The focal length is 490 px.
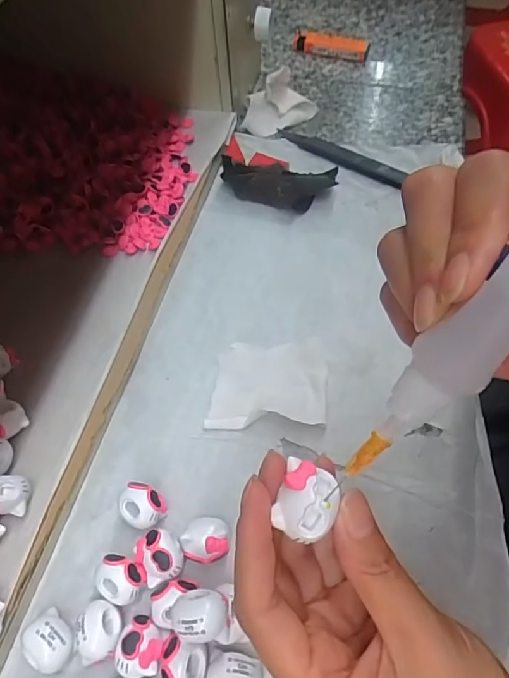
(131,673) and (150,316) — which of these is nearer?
(131,673)

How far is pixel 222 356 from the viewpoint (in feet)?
1.065

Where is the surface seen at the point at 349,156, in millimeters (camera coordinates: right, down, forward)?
(83, -159, 432)

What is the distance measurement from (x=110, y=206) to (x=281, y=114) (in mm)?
198

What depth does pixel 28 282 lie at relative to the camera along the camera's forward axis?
0.358m

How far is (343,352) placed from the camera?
32.8 centimetres

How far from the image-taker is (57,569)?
261mm

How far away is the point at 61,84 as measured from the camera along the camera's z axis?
1.381 ft

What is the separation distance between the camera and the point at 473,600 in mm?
243

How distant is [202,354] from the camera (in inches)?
13.00

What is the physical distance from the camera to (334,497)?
16.2cm

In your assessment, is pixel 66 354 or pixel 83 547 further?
pixel 66 354

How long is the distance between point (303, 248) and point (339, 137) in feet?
0.460

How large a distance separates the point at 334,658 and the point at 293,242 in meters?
0.289

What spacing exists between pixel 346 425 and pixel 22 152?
0.322 metres

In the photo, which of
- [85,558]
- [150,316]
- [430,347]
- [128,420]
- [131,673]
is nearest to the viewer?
[430,347]

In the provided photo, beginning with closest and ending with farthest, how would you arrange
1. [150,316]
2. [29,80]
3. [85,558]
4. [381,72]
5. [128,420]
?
[85,558] → [128,420] → [150,316] → [29,80] → [381,72]

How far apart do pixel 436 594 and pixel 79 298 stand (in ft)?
0.944

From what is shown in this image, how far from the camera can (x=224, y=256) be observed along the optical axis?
1.240 feet

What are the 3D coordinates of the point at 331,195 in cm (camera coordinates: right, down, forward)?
(6.3, -11.8, 40.6)

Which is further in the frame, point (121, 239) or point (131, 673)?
point (121, 239)

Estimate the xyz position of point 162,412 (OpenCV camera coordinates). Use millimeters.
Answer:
(-58, 46, 306)

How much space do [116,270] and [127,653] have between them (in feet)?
0.783
